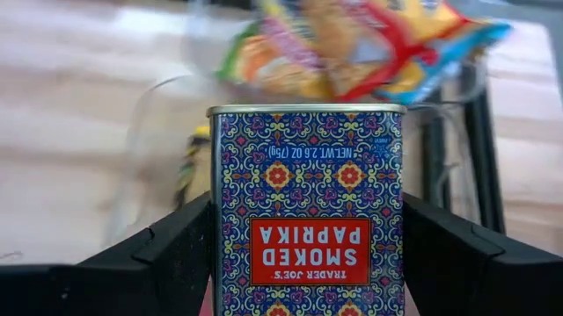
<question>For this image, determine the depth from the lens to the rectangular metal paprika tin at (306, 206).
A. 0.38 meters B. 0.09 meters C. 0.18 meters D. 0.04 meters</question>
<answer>B.</answer>
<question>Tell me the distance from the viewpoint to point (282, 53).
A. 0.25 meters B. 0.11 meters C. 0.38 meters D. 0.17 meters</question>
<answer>A.</answer>
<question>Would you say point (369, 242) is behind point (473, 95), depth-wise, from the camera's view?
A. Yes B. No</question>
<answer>B.</answer>
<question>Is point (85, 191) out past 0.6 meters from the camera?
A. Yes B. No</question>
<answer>B.</answer>
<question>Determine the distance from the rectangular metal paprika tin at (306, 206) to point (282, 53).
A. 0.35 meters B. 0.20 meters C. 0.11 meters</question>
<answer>B.</answer>
